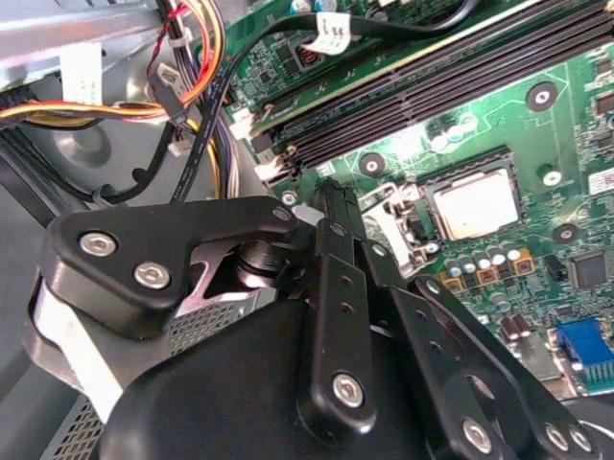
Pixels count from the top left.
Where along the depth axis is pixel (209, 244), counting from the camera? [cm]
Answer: 9.2 cm
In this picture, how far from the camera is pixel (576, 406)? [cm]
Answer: 17.9 cm
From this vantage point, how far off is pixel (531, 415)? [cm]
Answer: 8.3 cm
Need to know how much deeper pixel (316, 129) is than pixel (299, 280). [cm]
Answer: 5.7 cm
